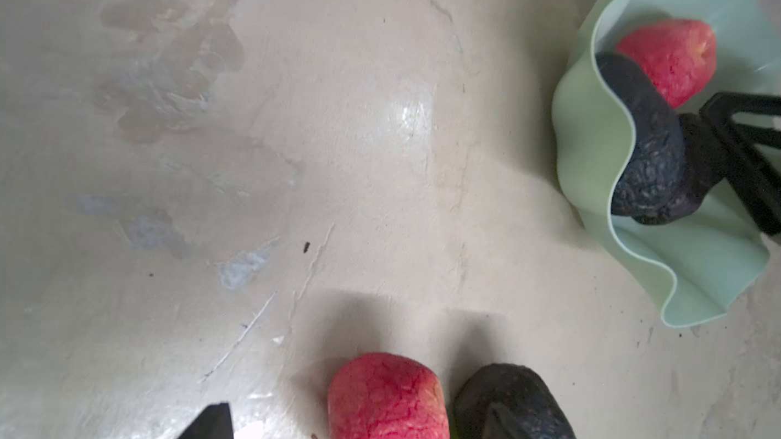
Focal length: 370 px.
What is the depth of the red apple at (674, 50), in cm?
23.3
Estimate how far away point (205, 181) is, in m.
0.15
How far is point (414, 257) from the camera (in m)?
0.19
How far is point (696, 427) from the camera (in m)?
0.35
